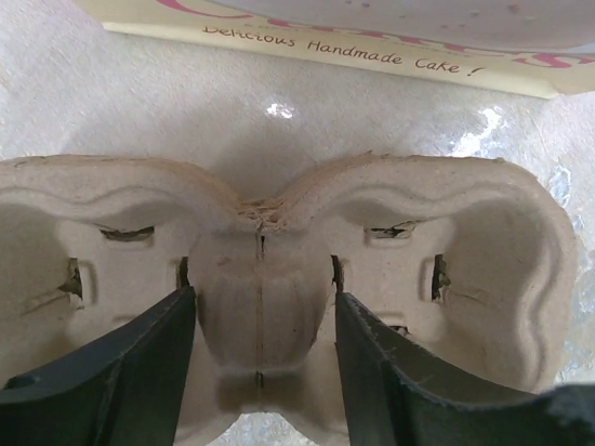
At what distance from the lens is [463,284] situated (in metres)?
0.172

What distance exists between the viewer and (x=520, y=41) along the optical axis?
114 millimetres

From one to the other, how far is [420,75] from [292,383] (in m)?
0.145

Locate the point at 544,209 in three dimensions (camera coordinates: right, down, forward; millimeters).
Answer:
(80, -4, 138)

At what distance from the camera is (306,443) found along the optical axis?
0.230 meters

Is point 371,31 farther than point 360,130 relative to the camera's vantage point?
No

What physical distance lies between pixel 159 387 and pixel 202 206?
54mm

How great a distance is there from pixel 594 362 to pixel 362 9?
23.8 cm

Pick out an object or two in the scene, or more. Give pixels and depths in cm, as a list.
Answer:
- brown moulded-pulp two-cup carrier [453, 245]: 17.7 cm

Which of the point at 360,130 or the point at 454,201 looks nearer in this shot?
the point at 454,201

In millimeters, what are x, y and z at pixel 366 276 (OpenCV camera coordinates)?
(29, 23, 182)

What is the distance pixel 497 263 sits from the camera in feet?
0.521

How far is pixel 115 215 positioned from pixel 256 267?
49 mm

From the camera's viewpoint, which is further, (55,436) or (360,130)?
(360,130)

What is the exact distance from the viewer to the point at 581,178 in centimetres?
21.4

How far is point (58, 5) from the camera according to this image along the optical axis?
17.8 centimetres

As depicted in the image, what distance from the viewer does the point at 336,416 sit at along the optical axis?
147 mm

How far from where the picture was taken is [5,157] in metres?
0.188
